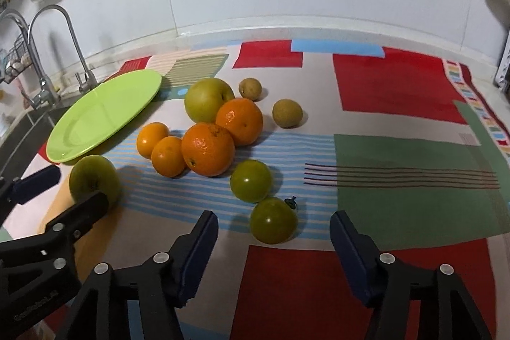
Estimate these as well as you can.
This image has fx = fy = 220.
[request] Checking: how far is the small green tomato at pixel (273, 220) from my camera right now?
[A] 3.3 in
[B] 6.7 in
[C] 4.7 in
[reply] C
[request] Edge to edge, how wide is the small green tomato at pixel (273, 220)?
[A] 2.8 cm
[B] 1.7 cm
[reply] A
